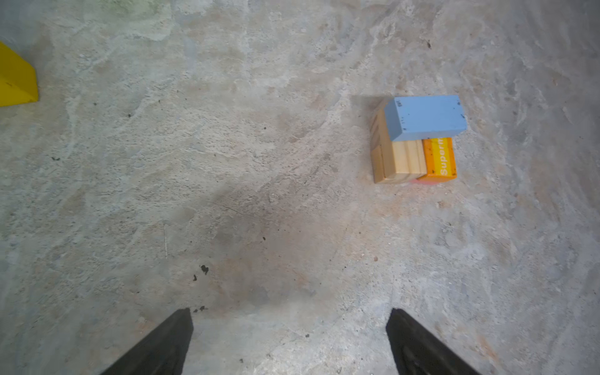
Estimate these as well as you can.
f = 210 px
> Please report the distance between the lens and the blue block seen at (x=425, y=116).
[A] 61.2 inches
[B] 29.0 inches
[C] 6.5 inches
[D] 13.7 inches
C
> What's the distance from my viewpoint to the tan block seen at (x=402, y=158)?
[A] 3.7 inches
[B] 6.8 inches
B
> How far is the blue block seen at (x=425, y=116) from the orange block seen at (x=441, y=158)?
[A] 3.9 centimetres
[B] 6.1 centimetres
A
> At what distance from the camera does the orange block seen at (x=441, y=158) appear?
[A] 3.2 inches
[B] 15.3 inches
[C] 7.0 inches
C
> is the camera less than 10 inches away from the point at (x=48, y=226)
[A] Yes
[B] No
A
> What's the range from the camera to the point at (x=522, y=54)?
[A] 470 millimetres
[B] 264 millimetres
B
